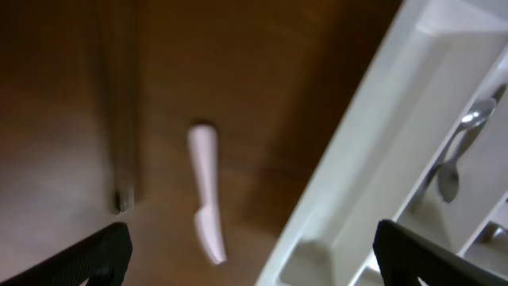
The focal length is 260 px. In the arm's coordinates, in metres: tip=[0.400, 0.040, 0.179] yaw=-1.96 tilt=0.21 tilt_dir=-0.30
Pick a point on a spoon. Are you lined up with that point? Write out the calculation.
Spoon: at (475, 118)
Spot straight below the gripper: (257, 132)
Gap right in the picture ≈ 0.225 m
Gap up in the picture ≈ 0.019 m
Picture right, in the arm's axes = (cos(yaw), sin(yaw)) = (cos(-1.96), sin(-1.96)) = (-0.379, -0.925)
Picture up, in the arm's axes = (-sin(yaw), cos(yaw)) = (0.925, -0.379)
Move = gap right * picture right + gap up * picture up = 0.225 * (-0.379, -0.925) + 0.019 * (0.925, -0.379) = (-0.068, -0.215) m
Goal = tip + move = (0.400, 0.040) + (-0.068, -0.215) = (0.332, -0.175) m
Length of the move = sqrt((-0.068)^2 + (-0.215)^2) = 0.225 m
Lined up (within 0.02 m)? 0.225 >= 0.02, so no
